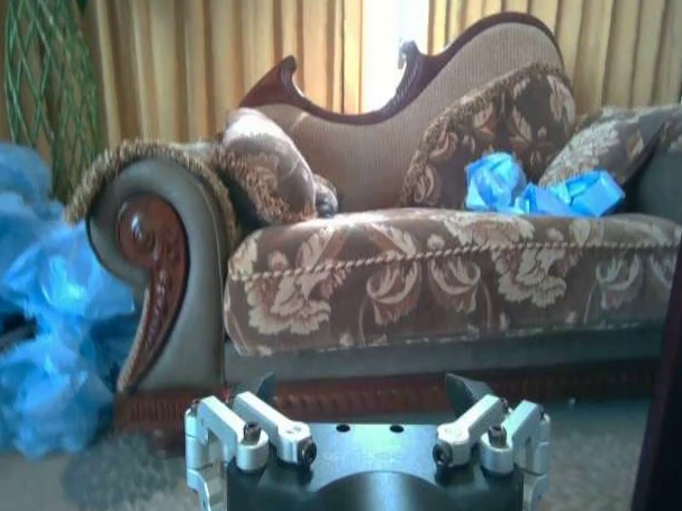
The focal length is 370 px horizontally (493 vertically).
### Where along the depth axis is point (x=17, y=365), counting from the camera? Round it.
100 cm

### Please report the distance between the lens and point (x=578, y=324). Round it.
92 cm

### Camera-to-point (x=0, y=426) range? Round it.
98 cm

